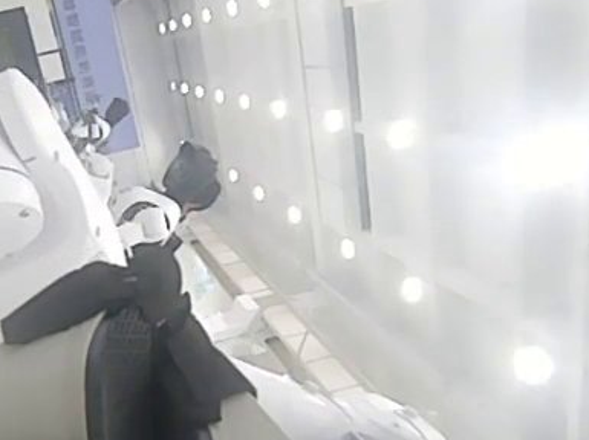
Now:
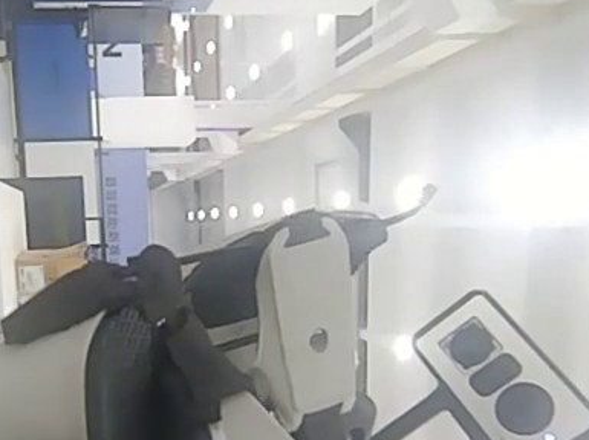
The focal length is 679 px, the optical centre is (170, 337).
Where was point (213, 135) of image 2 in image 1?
out of view
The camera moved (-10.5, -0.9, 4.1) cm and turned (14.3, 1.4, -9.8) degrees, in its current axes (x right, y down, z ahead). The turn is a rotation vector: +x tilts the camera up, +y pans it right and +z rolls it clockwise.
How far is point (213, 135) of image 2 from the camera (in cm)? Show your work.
In image 1: out of view, so can't triangulate
Depth: about 696.4 cm
